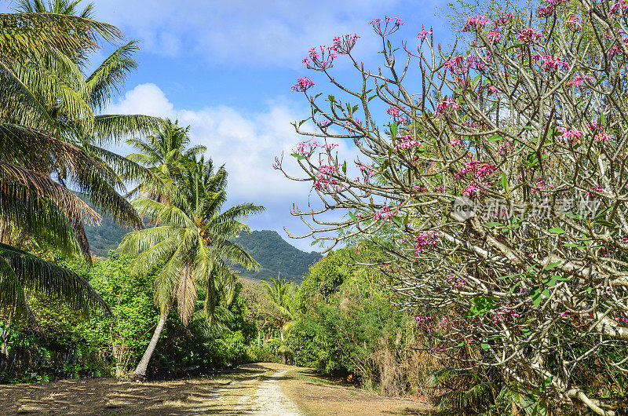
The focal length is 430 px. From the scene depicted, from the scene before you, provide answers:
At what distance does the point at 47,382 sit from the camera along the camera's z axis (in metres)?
14.5

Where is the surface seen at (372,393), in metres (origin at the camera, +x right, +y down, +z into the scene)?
(2.20, 6.98, 16.17)

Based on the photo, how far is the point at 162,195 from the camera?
78.2 ft

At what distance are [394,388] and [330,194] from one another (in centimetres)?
1308

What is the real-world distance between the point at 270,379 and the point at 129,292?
952 centimetres

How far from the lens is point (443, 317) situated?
25.5ft

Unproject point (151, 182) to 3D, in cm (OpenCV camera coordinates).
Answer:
(-560, -88, 1477)

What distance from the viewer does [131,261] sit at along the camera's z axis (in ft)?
62.6

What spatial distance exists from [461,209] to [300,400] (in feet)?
38.0

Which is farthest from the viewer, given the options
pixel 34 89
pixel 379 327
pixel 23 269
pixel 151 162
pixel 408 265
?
pixel 151 162

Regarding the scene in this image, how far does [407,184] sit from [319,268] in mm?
25595

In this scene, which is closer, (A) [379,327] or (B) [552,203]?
(B) [552,203]

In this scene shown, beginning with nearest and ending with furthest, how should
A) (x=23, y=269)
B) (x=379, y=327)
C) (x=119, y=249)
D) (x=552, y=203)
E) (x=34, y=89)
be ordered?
1. (x=552, y=203)
2. (x=23, y=269)
3. (x=34, y=89)
4. (x=379, y=327)
5. (x=119, y=249)

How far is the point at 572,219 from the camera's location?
3.50 m

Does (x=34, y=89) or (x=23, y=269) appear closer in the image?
(x=23, y=269)

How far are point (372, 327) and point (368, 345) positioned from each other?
142 cm

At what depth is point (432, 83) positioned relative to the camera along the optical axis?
161 inches

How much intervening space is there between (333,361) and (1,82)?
19.3m

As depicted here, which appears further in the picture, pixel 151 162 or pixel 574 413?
pixel 151 162

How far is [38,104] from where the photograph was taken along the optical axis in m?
8.98

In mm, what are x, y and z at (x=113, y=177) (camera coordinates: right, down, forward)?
(-4961, -748, 10633)

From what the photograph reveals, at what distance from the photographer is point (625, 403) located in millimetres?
4199

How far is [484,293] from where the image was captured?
3.73m
